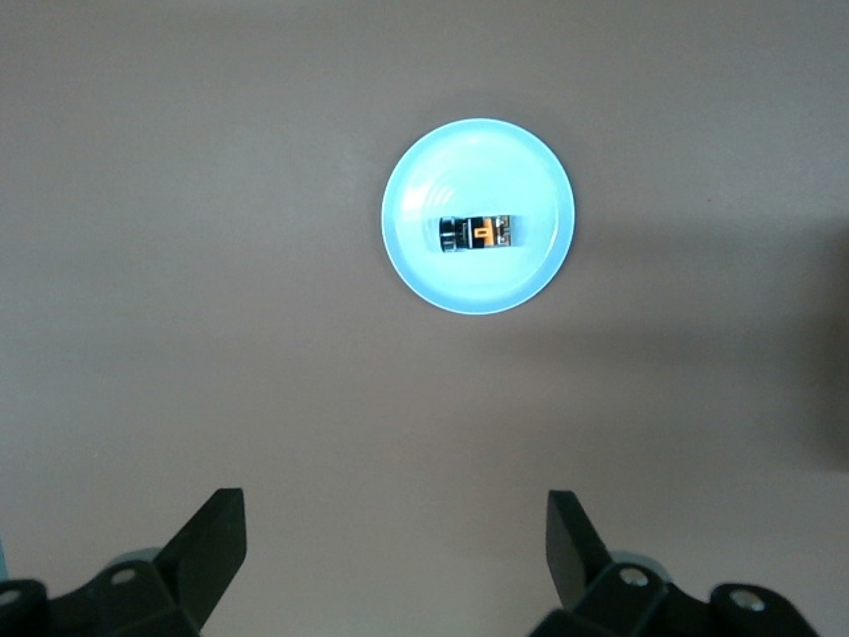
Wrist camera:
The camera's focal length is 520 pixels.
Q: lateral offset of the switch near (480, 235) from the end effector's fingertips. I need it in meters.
0.058m to the right
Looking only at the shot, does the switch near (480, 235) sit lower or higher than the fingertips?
higher
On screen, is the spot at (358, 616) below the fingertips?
yes
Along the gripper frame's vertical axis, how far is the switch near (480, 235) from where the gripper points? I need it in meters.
0.117m up
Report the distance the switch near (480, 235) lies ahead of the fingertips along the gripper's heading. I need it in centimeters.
32.8cm
